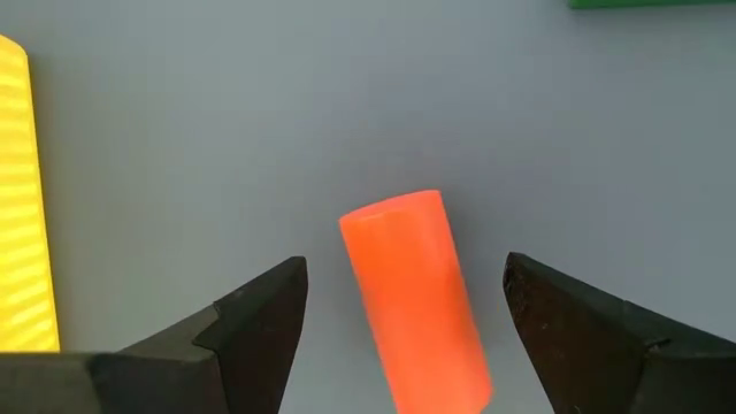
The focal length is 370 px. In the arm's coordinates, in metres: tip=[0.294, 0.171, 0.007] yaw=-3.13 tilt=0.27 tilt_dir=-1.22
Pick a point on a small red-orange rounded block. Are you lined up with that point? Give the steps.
Small red-orange rounded block: pixel (416, 301)
Spot straight below the gripper: (405, 275)
Gap right in the image ≈ 0.003 m
Gap up in the image ≈ -0.004 m
Image right, in the arm's axes = (cos(yaw), sin(yaw)) = (cos(-3.13), sin(-3.13)) = (-1.000, -0.012)
Image up, in the arm's axes = (-sin(yaw), cos(yaw)) = (0.012, -1.000)
Move = gap right · image right + gap up · image up = 0.003 · (-1.000, -0.012) + (-0.004) · (0.012, -1.000) = (-0.003, 0.004) m
Goal = tip + move = (0.294, 0.171) + (-0.003, 0.004) = (0.291, 0.175) m
Distance to move = √((-0.003)² + 0.004²) = 0.005 m
Lined up (within 0.02 m)? 0.005 < 0.02, so yes
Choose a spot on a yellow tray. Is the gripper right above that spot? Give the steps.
Yellow tray: pixel (25, 196)
Spot straight below the gripper: (405, 275)
Gap right in the image ≈ -0.134 m
Gap up in the image ≈ 0.023 m
Image right, in the arm's axes = (cos(yaw), sin(yaw)) = (cos(-3.13), sin(-3.13)) = (-1.000, -0.012)
Image up, in the arm's axes = (-sin(yaw), cos(yaw)) = (0.012, -1.000)
Move = gap right · image right + gap up · image up = -0.134 · (-1.000, -0.012) + 0.023 · (0.012, -1.000) = (0.134, -0.021) m
Goal = tip + move = (0.294, 0.171) + (0.134, -0.021) = (0.428, 0.150) m
Distance to move = √(0.134² + (-0.021)²) = 0.136 m
Lined up (within 0.02 m)? 0.136 ≥ 0.02, so no
